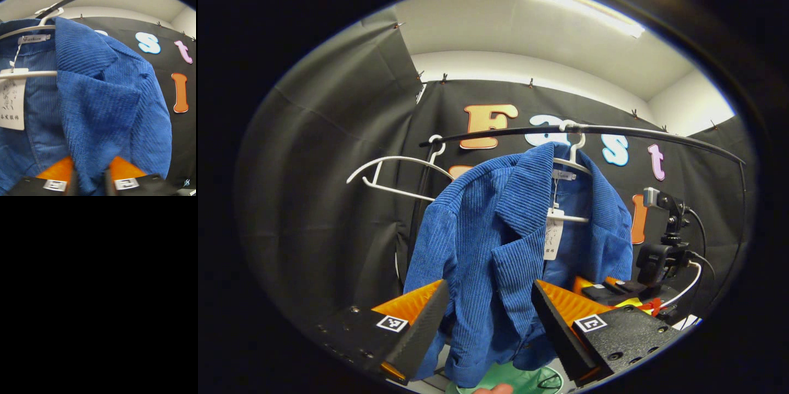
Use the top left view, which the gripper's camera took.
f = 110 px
- camera-nearest of the blue corduroy jacket seen at (95, 110) and the neck label seen at (34, 38): the blue corduroy jacket
- more distant of the paper swing tag seen at (10, 100) / point (174, 79): point (174, 79)
- point-to-point distance point (174, 79)–the neck label seen at (34, 38): 79.5 cm
- point (121, 45) camera distance: 15.0 cm
- point (151, 52) depth (from camera): 63.1 cm
- camera range to point (75, 27): 11.3 cm
- point (85, 126) depth: 9.9 cm
- the paper swing tag seen at (10, 100) / the blue corduroy jacket seen at (95, 110) distance: 11.9 cm
